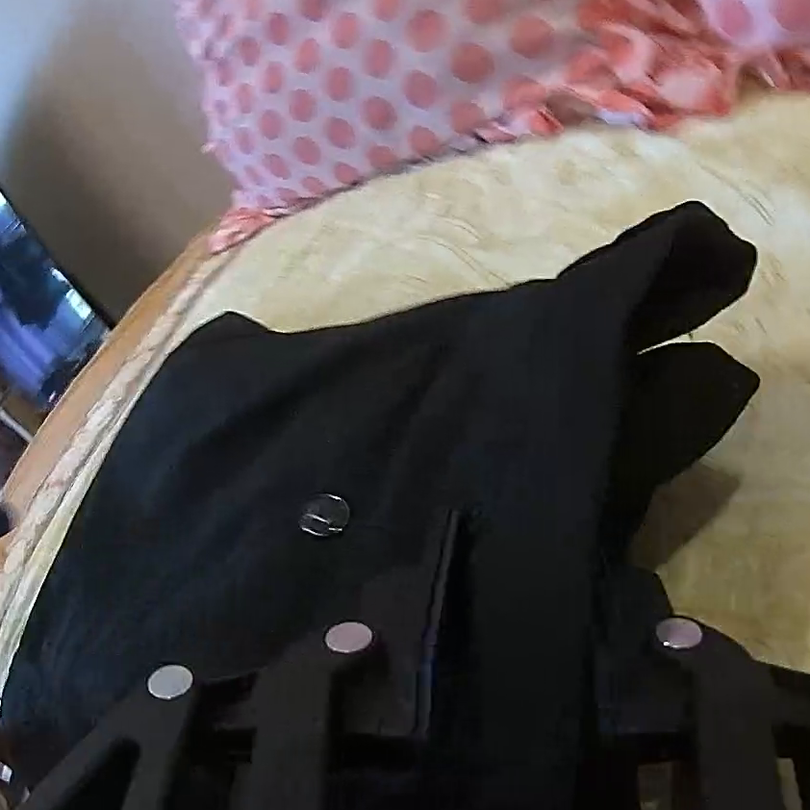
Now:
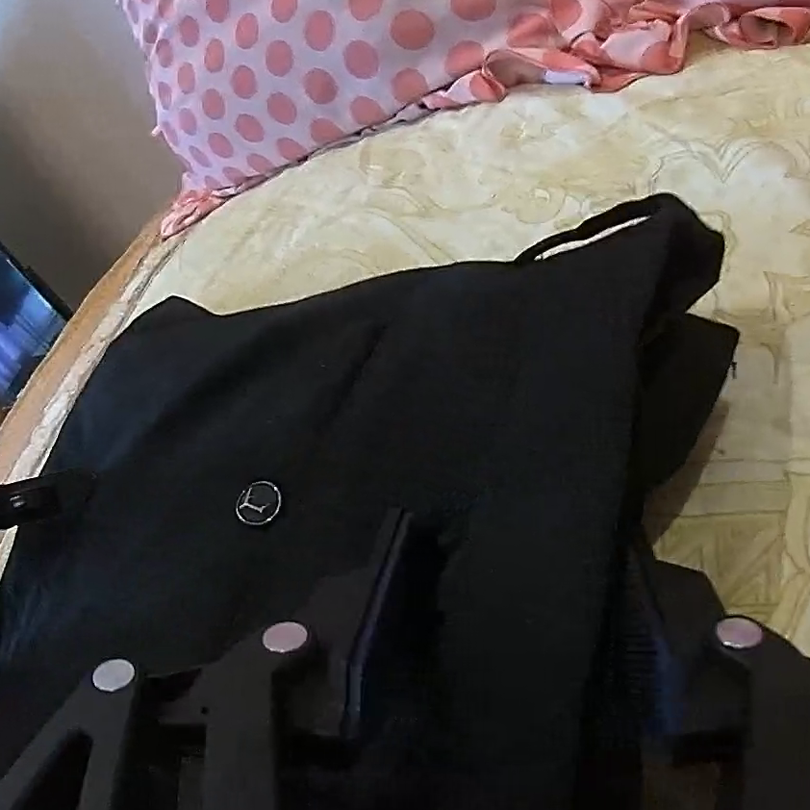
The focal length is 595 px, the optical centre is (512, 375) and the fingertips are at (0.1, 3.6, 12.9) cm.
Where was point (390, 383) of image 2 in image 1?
[457, 403]
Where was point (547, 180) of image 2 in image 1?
[603, 216]
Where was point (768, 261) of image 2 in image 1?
out of view
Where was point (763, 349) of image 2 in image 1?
[809, 386]
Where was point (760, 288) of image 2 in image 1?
[806, 327]
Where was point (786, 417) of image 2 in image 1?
out of view
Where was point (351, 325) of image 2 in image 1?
[413, 347]
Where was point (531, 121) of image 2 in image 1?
[586, 158]
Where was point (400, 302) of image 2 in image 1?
[458, 326]
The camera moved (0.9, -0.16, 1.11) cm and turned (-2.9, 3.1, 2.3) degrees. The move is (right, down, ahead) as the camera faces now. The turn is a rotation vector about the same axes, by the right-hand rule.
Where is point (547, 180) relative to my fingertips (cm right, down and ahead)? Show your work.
Match in image 1: (603, 216)
Lens distortion: too large to triangulate
Estimated depth ~ 24.0 cm
Right of the camera ~ 1.5 cm
Down from the camera ~ -8.2 cm
From the fingertips = (right, down, depth) - fingertips = (1.5, -8.2, 24.0) - (0.1, 3.6, 12.9) = (1.4, -11.8, 11.1) cm
If I closed now, would that point be between the fingertips? no
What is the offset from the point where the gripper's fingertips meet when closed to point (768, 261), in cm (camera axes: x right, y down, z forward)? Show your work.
Match in image 1: out of view, so can't triangulate
Estimated depth ~ 16.0 cm
Right of the camera ~ 7.5 cm
Down from the camera ~ -3.3 cm
From the fingertips = (right, down, depth) - fingertips = (7.5, -3.3, 16.0) - (0.1, 3.6, 12.9) = (7.4, -6.9, 3.1) cm
If I closed now, would that point be between the fingertips? no
